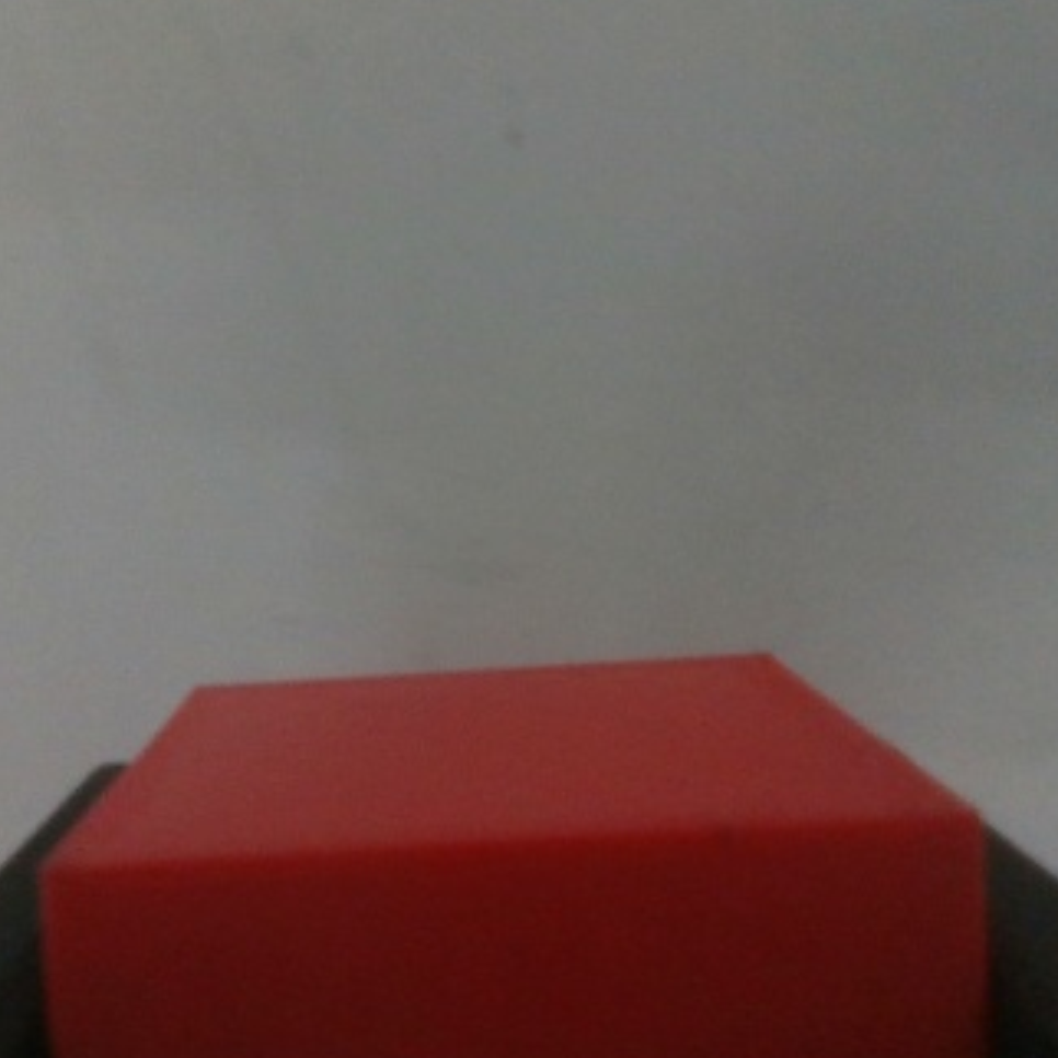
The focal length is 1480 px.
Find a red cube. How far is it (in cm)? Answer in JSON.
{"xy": [507, 869], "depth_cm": 9.6}
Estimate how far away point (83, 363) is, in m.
0.18
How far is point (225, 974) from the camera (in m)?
0.10
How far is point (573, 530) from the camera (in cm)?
17.6
